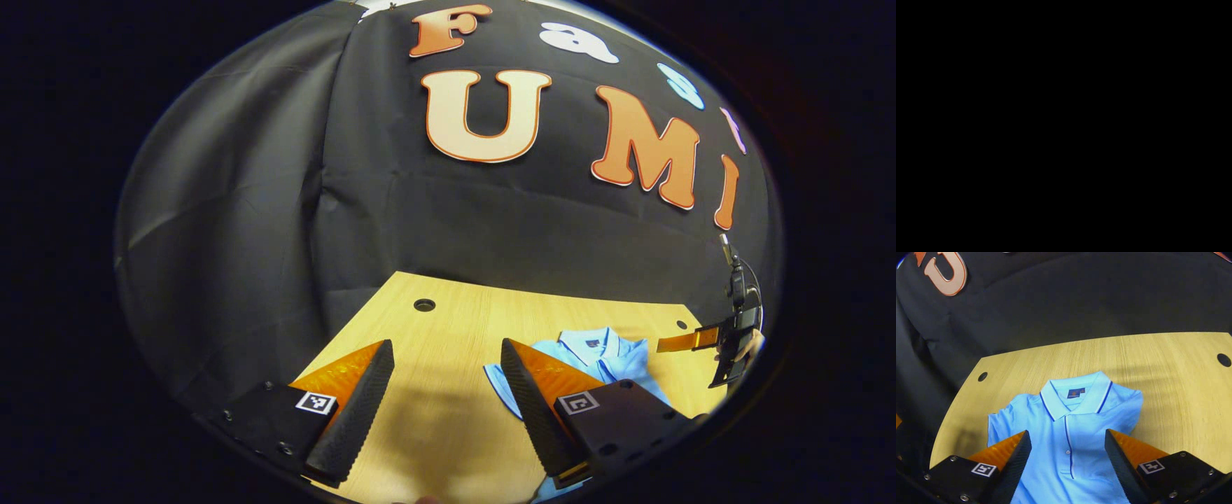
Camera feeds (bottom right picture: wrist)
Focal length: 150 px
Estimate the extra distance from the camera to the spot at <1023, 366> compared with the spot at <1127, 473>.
42.6 cm
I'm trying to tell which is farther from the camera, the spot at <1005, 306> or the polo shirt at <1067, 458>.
The spot at <1005, 306>
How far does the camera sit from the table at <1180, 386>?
24.5 cm
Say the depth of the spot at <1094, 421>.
26.6 cm
